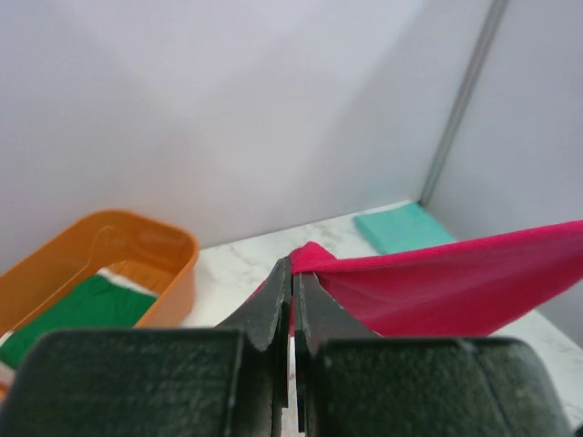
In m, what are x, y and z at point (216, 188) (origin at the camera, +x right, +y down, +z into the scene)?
(-0.190, -0.073, 0.845)

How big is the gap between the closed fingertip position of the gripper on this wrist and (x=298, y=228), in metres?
0.876

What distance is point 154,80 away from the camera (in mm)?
645

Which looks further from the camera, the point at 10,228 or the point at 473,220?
the point at 473,220

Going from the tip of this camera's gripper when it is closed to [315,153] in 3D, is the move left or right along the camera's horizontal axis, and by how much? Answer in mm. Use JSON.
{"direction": "right", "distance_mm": 50}

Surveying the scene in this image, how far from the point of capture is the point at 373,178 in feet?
3.474

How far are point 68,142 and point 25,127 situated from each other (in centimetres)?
6.6

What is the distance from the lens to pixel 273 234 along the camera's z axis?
0.998 metres

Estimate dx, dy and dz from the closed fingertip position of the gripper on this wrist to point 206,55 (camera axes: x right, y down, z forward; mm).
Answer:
(-166, -323, 509)

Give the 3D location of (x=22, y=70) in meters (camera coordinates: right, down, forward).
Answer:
(-0.429, -0.234, 0.553)

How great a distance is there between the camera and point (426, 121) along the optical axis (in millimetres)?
1009

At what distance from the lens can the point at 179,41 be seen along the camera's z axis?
624mm

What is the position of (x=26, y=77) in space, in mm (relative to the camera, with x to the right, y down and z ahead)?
(-428, -226, 561)

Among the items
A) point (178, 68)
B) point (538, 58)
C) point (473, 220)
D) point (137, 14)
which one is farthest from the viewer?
point (473, 220)

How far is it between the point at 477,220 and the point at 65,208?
1057 millimetres

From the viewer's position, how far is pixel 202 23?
622mm

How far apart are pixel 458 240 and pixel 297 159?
601 mm

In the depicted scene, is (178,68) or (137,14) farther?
(178,68)

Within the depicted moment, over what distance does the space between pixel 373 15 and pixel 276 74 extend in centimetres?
24.2

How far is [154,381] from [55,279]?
82.8 cm

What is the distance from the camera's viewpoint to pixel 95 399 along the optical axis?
0.030 meters

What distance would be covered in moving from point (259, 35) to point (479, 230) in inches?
31.96

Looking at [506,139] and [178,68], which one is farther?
[506,139]

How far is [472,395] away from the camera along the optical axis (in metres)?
0.030

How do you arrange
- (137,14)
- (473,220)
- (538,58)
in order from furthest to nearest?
(473,220)
(538,58)
(137,14)

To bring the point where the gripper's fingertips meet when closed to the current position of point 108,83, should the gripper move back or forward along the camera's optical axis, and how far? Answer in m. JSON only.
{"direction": "forward", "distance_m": 0.466}

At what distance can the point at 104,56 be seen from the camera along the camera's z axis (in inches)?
23.18
